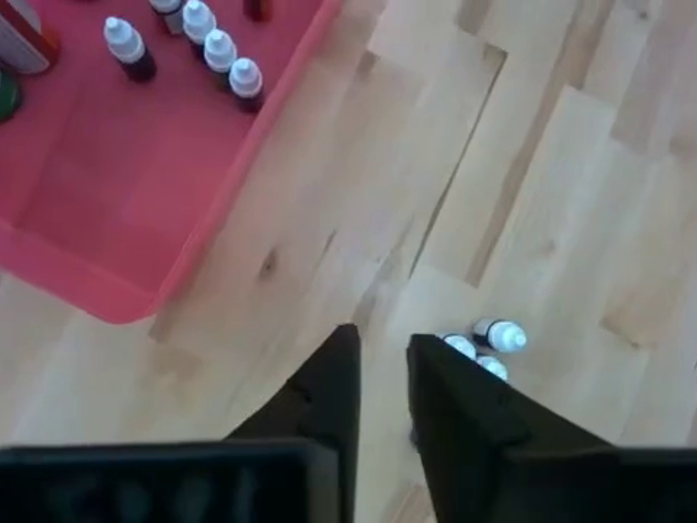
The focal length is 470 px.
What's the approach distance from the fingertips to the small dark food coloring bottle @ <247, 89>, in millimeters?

Approximately 182 mm.

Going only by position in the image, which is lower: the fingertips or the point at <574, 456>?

The point at <574, 456>.

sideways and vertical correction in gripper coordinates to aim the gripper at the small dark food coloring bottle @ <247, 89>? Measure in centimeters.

6.6 cm to the left; 5.9 cm up.

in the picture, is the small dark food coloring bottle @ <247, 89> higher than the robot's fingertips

Yes.

